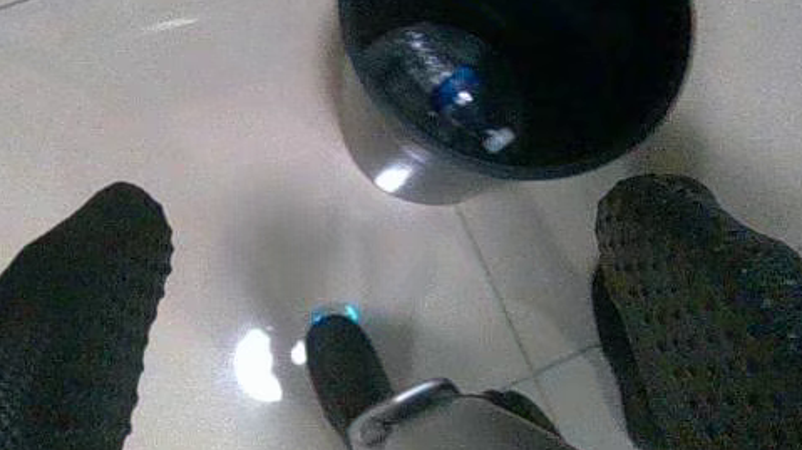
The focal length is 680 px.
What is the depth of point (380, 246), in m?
0.668
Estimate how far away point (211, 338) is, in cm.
64.1
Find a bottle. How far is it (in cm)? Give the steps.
Pixel: (442, 76)
Edge pixels: (395, 28), (511, 144)
Apparent size = sqrt((511 - 395)^2 + (144 - 28)^2) = 164 px
Real size: about 16.4 cm
Distance from the camera = focal length * real size / apparent size = 680 * 16.4 / 164 = 68.0 cm
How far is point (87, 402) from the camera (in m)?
0.070
